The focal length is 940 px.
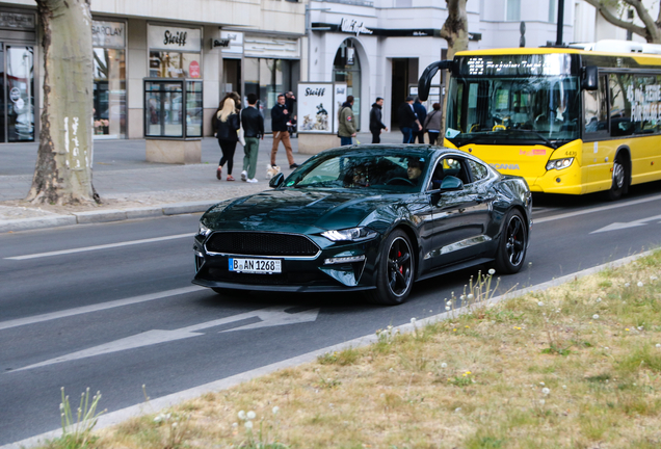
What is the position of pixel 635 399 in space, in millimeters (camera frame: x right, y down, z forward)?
(1603, 920, 4965)

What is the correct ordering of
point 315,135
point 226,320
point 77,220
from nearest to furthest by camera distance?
point 226,320 < point 77,220 < point 315,135

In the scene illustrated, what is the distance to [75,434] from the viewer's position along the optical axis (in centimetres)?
415

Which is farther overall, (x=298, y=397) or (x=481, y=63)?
(x=481, y=63)

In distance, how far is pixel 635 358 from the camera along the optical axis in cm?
583

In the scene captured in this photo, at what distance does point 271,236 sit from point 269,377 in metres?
2.40

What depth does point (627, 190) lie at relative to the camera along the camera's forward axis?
1930 centimetres

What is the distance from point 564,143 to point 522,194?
6.75 metres

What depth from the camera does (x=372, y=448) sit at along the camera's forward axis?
420 cm

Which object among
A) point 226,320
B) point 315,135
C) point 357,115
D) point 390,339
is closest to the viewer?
point 390,339

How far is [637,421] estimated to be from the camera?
15.2 feet

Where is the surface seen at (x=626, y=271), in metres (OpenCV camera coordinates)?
(2.89, 0.46, 9.22)

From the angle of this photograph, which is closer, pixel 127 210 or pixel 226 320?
pixel 226 320

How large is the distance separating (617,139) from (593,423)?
14966mm

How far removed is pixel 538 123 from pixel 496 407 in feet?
41.4

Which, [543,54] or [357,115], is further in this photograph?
[357,115]

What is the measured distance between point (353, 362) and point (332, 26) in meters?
35.4

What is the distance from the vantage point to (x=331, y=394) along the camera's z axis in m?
5.07

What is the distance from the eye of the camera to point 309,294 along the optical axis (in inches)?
343

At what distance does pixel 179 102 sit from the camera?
23000mm

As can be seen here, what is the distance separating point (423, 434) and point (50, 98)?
1178 cm

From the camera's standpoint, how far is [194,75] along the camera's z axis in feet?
114

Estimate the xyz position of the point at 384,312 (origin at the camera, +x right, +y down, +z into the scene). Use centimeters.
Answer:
(45, 73, 790)
